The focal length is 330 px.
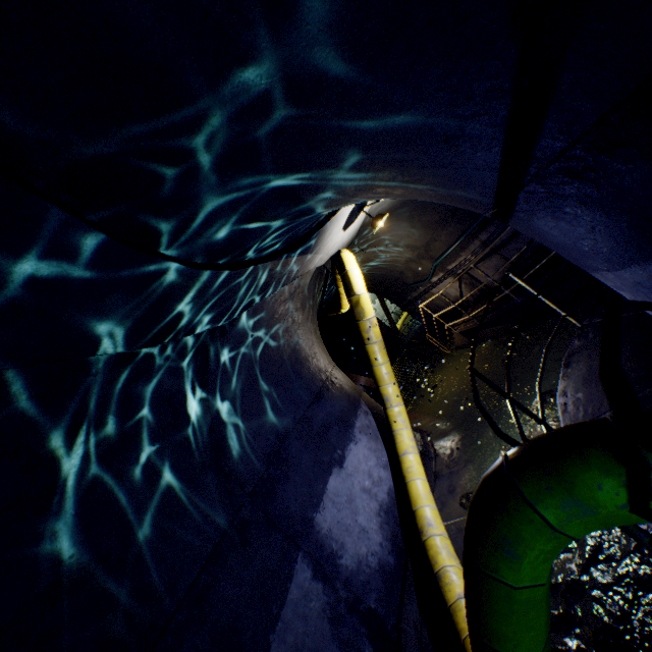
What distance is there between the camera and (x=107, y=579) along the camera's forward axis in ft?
8.06

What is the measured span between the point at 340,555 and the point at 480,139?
4.98 meters

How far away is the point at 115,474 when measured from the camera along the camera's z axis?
2736mm

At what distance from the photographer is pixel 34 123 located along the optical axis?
1.10 meters

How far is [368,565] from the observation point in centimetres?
455

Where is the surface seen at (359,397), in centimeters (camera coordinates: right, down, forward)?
(73, 158, 718)

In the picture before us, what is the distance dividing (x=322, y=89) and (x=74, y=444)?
2751 mm

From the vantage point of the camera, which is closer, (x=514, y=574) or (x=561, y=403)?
(x=514, y=574)

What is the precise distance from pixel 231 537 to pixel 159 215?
139 inches

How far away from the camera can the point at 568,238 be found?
87.5 inches

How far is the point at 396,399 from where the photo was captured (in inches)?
252

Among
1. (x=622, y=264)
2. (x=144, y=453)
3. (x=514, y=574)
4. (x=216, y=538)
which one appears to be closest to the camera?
(x=514, y=574)

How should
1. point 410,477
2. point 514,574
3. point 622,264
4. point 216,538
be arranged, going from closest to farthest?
point 514,574 → point 622,264 → point 216,538 → point 410,477

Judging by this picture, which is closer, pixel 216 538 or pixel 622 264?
pixel 622 264

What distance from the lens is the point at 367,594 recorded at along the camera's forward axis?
4266 mm

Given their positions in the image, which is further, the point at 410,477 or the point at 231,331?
the point at 410,477

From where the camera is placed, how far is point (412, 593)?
14.7ft

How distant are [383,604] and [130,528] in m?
3.44

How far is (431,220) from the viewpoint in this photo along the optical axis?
8344 mm

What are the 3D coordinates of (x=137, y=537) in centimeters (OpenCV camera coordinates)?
(-164, 183, 282)

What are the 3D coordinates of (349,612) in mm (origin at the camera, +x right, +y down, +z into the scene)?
(289, 3457, 3930)

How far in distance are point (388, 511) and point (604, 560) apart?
9.74 feet

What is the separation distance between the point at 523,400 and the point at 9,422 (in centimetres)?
720
